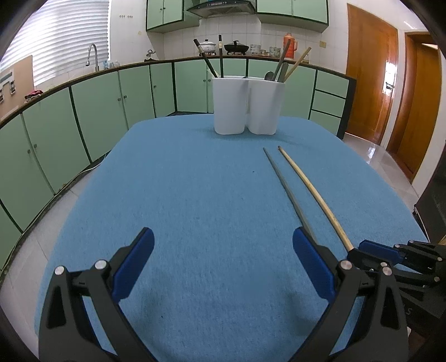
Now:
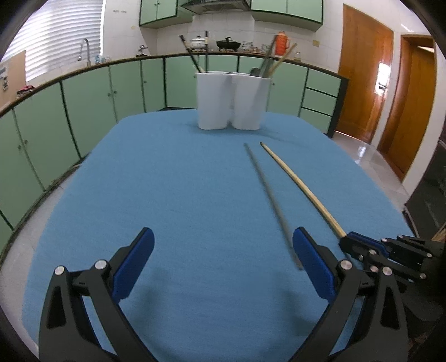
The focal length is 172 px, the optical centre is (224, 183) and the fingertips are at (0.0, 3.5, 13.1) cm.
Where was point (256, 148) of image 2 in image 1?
[274, 152]
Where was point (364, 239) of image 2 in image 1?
[377, 247]
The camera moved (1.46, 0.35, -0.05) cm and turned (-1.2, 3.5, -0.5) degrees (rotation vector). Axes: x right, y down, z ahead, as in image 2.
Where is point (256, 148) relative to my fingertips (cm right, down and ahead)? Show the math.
In image 1: (274, 152)
Lens distortion: small
With the camera's turn undone = (274, 152) rotated by (1.2, -3.5, 0.5) degrees = (263, 149)
Parallax in x = 263 - 256 = 7 px, too small to triangulate
Estimated depth ≈ 30.5 cm
Right of the camera ≈ 5.9 cm
Down from the camera ≈ -6.4 cm
From the fingertips = (right, down, depth) - fingertips = (5.9, -6.4, 30.5) - (0.0, 3.5, 13.1) = (5.9, -9.9, 17.4) cm
Between the fingers? no
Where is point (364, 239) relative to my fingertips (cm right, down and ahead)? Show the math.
In image 1: (377, 247)
Lens distortion: too large to triangulate
Estimated depth ≈ 12.3 cm
Right of the camera ≈ 14.2 cm
Down from the camera ≈ 5.7 cm
From the fingertips = (right, down, depth) - fingertips = (14.2, 5.7, 12.3) - (0.0, 3.5, 13.1) = (14.2, 2.2, -0.8) cm
Between the fingers? no
